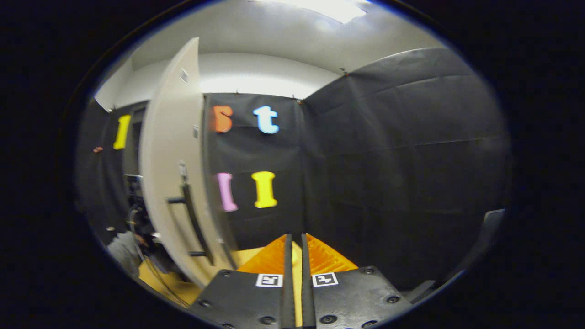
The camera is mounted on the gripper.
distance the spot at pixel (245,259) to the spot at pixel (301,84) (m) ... 1.932
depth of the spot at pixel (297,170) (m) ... 1.187
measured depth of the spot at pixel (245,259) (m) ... 0.654
